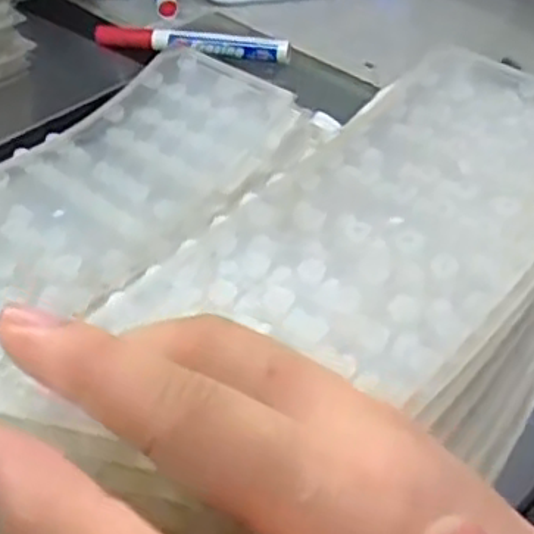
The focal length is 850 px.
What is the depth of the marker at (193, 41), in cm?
60.8
